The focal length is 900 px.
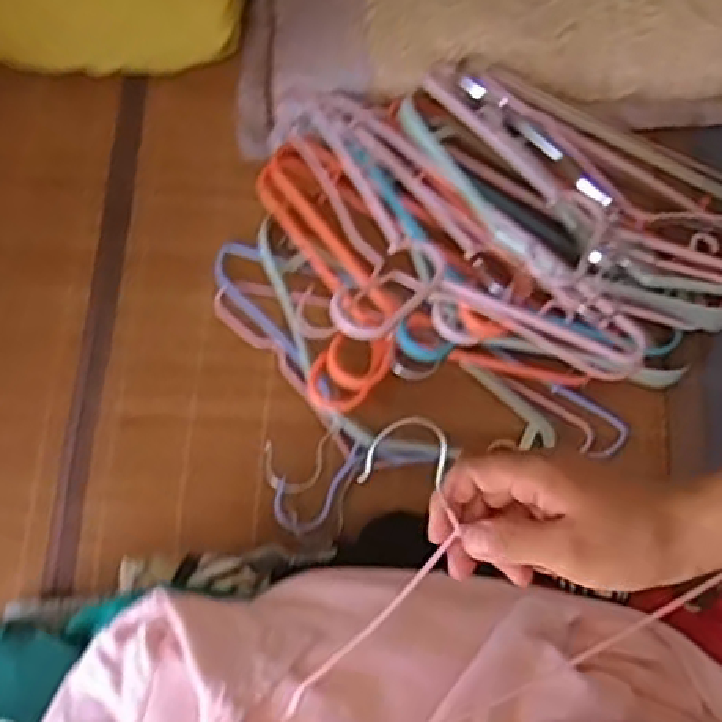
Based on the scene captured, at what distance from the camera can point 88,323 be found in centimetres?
91.3

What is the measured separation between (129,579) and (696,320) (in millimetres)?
566

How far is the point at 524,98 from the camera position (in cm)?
90.2

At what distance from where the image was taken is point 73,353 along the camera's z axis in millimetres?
903

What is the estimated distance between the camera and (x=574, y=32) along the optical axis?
2.970 feet

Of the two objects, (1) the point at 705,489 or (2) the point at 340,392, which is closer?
(1) the point at 705,489

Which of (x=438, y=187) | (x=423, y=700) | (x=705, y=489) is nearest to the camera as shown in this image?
(x=705, y=489)

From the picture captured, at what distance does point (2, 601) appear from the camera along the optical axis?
0.827 metres

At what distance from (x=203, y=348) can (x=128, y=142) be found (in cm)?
23.7

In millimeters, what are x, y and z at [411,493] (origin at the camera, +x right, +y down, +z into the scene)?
(47, 118, 817)

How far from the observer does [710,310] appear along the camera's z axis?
850 millimetres

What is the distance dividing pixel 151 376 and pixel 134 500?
0.122 metres

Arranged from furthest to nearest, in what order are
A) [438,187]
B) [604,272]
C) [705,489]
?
[438,187]
[604,272]
[705,489]

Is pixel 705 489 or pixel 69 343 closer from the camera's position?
pixel 705 489

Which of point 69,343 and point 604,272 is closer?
point 604,272

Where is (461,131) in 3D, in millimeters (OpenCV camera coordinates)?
(105, -237, 905)

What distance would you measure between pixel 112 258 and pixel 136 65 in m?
0.225

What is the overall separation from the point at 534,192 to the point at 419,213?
120mm

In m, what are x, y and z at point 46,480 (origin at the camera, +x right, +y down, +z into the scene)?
(-0.291, 0.110, 0.868)

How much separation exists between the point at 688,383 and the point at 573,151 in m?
0.264

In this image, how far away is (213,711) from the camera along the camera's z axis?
61.0 centimetres

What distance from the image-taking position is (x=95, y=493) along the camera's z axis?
0.867m

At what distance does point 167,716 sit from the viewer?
62.6cm
